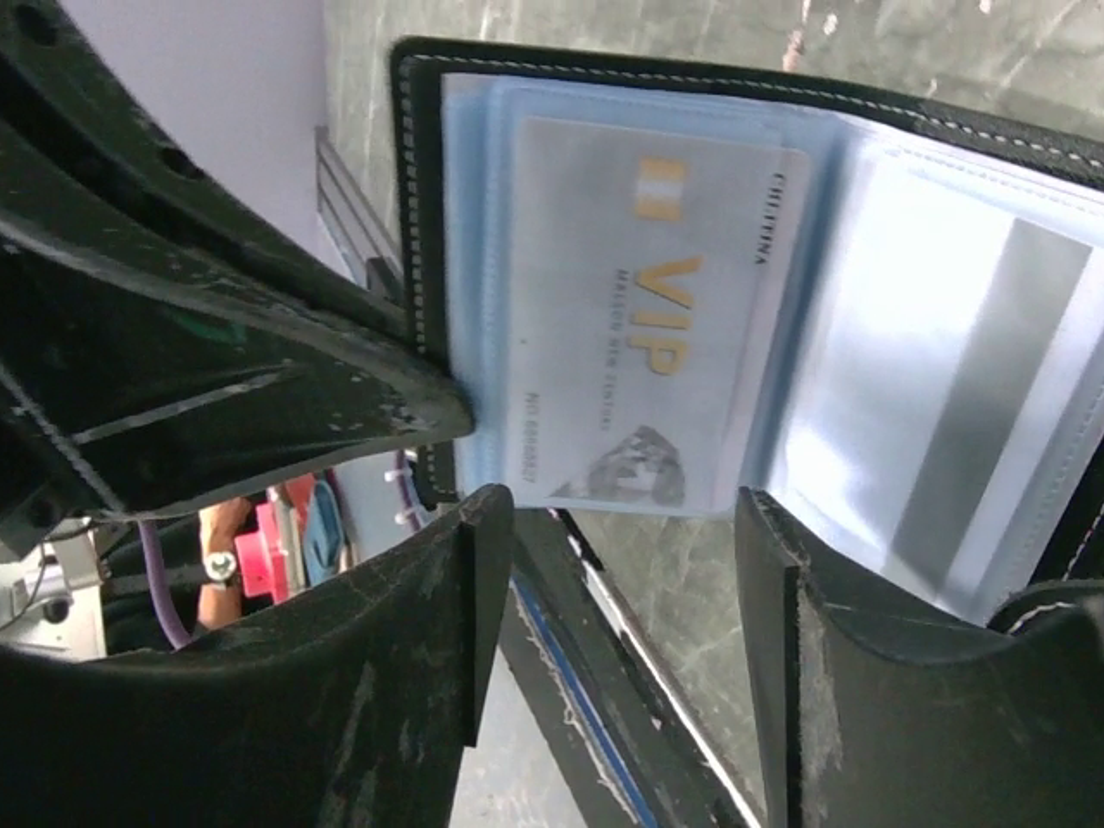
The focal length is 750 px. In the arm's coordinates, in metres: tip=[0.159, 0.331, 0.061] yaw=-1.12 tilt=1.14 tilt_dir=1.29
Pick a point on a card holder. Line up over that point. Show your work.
Card holder: at (873, 302)
Going straight down, the gripper lands at: (782, 471)
Offset right in the picture ~ 0.024 m
Offset up in the picture ~ 0.041 m
Picture right, in the arm's axes = (cos(yaw), sin(yaw)) = (cos(-1.12), sin(-1.12)) = (0.436, -0.900)
Picture up, in the arm's axes = (-sin(yaw), cos(yaw)) = (0.900, 0.436)
Move = offset right * picture right + offset up * picture up = 0.024 * (0.436, -0.900) + 0.041 * (0.900, 0.436) = (0.047, -0.004) m
Target = tip + move = (0.159, 0.331) + (0.047, -0.004) = (0.206, 0.327) m
Length of the move = sqrt(0.047**2 + (-0.004)**2) = 0.047 m
Lined up before moving (within 0.02 m)? 0.047 >= 0.02, so no
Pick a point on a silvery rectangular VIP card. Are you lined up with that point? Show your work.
Silvery rectangular VIP card: at (656, 214)
Going straight down, the gripper lands at: (782, 471)
Offset right in the picture ~ 0.002 m
Offset up in the picture ~ 0.056 m
Picture right, in the arm's axes = (cos(yaw), sin(yaw)) = (cos(-1.12), sin(-1.12)) = (0.436, -0.900)
Picture up, in the arm's axes = (-sin(yaw), cos(yaw)) = (0.900, 0.436)
Move = offset right * picture right + offset up * picture up = 0.002 * (0.436, -0.900) + 0.056 * (0.900, 0.436) = (0.051, 0.023) m
Target = tip + move = (0.159, 0.331) + (0.051, 0.023) = (0.210, 0.354) m
Length of the move = sqrt(0.051**2 + 0.023**2) = 0.056 m
Lined up (within 0.02 m)? 0.056 >= 0.02, so no
